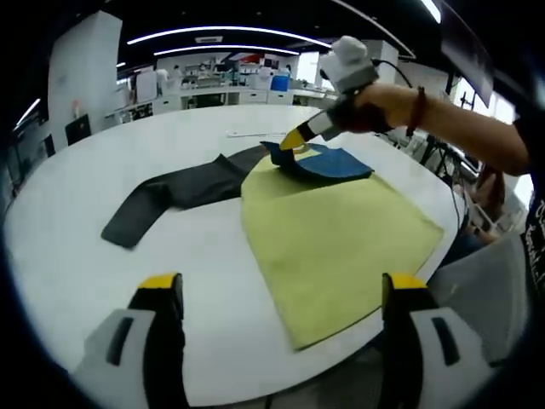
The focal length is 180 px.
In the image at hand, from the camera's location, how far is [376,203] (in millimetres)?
329

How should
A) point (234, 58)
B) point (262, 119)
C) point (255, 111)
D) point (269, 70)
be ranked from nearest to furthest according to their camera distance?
point (262, 119) < point (255, 111) < point (269, 70) < point (234, 58)

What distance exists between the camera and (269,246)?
0.226m

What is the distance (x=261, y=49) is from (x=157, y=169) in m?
7.612

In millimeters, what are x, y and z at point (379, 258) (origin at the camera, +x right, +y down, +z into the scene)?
(143, 83, 224)

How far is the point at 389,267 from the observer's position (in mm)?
212

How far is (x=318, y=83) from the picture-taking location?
216.01 inches

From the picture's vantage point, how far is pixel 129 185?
11.32 inches

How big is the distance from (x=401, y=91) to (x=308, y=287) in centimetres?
27.3

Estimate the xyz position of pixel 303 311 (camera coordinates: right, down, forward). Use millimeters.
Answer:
(24, 116, 163)

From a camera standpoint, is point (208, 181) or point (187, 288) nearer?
point (187, 288)

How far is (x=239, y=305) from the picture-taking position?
0.162 meters

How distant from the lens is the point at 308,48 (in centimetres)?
510.6

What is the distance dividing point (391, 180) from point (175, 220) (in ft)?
1.674

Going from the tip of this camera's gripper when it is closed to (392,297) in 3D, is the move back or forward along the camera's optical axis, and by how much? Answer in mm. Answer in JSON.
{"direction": "back", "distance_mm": 55}

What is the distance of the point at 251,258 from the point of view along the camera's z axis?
21.1 cm

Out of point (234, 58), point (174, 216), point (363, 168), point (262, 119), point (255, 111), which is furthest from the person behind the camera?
point (234, 58)

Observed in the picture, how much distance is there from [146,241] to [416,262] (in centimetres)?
41.5

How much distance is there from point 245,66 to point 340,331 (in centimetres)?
703.4

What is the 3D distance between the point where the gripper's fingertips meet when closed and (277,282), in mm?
76

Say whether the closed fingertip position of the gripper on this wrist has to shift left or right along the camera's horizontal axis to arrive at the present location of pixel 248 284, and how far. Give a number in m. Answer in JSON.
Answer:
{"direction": "left", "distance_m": 0.033}

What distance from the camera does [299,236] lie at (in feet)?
0.802

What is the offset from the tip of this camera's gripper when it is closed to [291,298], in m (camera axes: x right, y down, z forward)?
(0.015, 0.055, 0.050)

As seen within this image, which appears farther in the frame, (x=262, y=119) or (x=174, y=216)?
(x=262, y=119)

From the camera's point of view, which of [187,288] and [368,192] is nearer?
[187,288]

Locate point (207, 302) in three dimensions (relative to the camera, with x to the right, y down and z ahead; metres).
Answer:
(-0.078, 0.108, 0.158)

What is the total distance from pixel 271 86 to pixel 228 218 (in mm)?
2722
